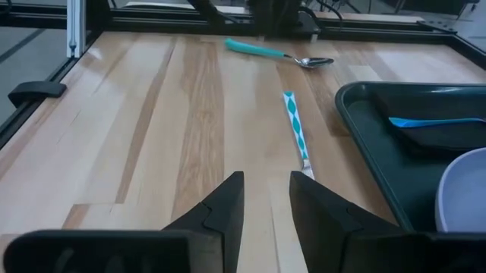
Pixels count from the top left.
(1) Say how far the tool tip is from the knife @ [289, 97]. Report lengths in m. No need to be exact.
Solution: 0.24 meters.
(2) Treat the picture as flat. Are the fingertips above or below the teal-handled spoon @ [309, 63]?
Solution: Below.
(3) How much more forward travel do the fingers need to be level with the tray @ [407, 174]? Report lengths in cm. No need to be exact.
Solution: 14 centimeters.
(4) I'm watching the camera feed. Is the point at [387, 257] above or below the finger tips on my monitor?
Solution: Below.
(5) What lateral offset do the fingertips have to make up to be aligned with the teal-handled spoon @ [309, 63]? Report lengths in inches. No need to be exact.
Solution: 4 inches right.
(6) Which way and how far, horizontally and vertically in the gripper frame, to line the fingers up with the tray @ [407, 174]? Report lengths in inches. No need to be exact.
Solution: 6 inches right and 3 inches down.
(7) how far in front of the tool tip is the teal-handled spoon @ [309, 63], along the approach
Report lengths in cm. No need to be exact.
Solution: 33 centimeters.
